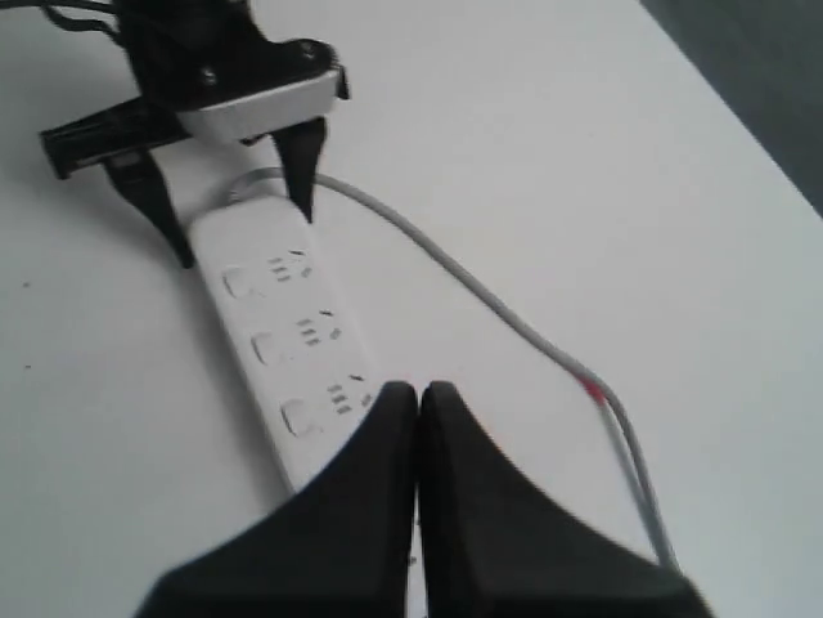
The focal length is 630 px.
Input: Is the power strip less than 38 centimetres from the gripper's fingertips? Reply YES or NO.
Output: YES
Input: Is the switch at x=296, y=408 less than 18 centimetres from the gripper's fingertips? Reply YES or NO.
Output: NO
